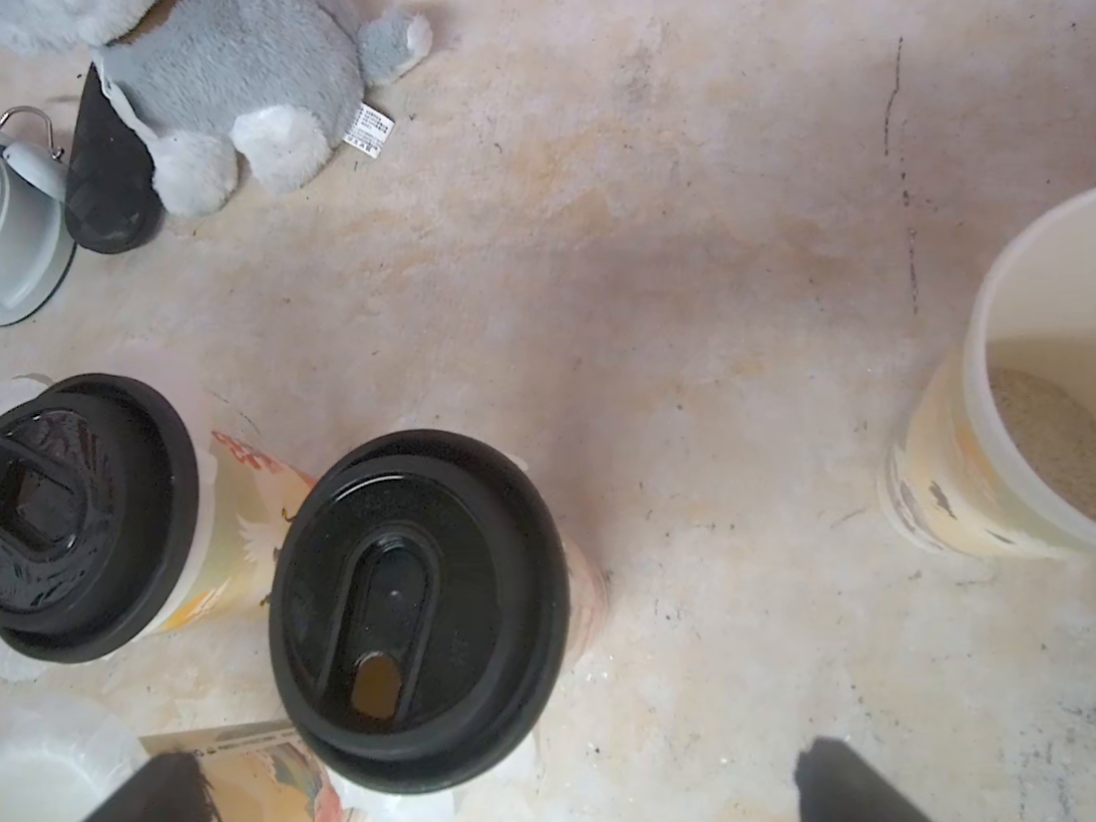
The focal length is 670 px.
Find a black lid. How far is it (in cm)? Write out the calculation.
Pixel: (421, 590)
Edge pixels: (273, 589), (565, 635)
Apparent span = sqrt((565 - 273)^2 + (635 - 589)^2) = 296 px
Actual span: about 7.8 cm
Distance = focal length * actual span / apparent span = 670 * 7.8 / 296 = 17.7 cm
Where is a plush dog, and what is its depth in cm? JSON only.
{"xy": [235, 49], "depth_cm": 37.8}
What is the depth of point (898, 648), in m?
0.298
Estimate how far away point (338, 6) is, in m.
0.416
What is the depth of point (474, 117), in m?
0.430
